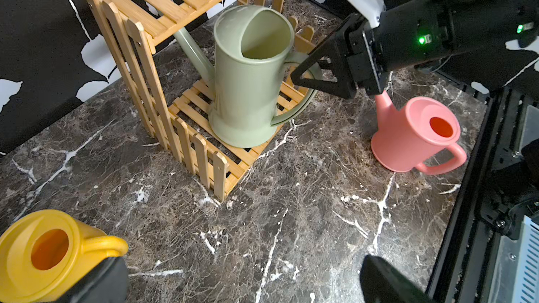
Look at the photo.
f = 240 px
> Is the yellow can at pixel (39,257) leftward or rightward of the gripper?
I'm going with left.
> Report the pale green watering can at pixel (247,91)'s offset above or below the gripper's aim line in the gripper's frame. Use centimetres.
Shift 2.7 centimetres down.
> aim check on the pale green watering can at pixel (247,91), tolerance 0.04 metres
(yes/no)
yes
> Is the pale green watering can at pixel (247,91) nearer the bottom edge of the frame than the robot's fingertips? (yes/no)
No.
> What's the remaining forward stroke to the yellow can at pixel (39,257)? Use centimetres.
The yellow can at pixel (39,257): 13.1 centimetres.
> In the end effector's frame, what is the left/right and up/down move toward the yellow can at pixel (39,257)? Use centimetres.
It's 24.1 centimetres left and 17.2 centimetres down in the gripper's frame.
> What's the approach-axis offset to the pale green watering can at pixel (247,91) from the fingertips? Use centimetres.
About 27.6 centimetres along the axis.
